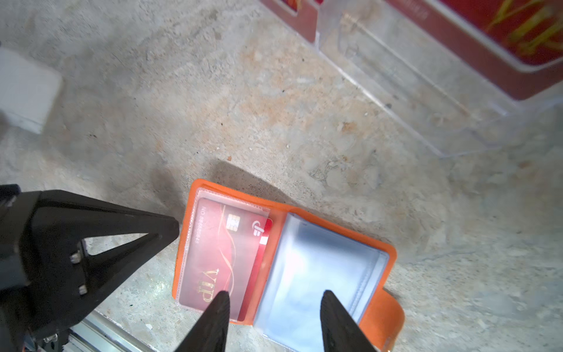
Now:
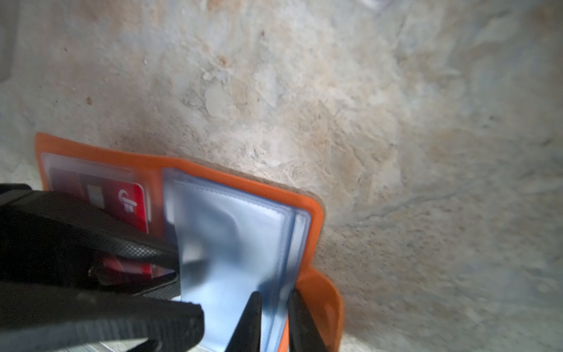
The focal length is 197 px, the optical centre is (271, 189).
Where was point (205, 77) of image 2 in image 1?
[330, 164]
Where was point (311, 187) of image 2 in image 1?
[390, 238]
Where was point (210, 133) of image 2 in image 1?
[325, 196]
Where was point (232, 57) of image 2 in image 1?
[352, 158]
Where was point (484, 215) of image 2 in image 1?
[489, 265]
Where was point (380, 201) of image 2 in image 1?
[432, 251]
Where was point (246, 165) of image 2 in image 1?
[347, 219]
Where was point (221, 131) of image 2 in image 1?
[333, 196]
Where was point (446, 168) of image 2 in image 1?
[471, 237]
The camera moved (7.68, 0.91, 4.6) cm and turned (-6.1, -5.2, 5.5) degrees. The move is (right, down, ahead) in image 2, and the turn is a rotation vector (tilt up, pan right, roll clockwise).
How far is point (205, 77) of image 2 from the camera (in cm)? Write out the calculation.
Match in image 1: (330, 164)
Lens distortion: small, but non-square pixels can throw off triangulation
Depth by eye ≈ 8.2 cm
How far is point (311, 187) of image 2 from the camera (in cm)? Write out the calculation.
Match in image 1: (390, 238)
Lens distortion: small
Corrected for the turn = (390, 238) rotated by (6.1, 5.2, -5.5) degrees = (417, 206)
Shift in x = 417 - 311 = 106 px
Pixels from centre = 417 - 271 = 146 px
Depth = (focal length * move right - pixels from centre * move ahead) / shift = (197 * 7.68 - 146 * 4.6) / 106 = (1512.96 - 671.6) / 106 = 841.36 / 106 = 7.9 cm
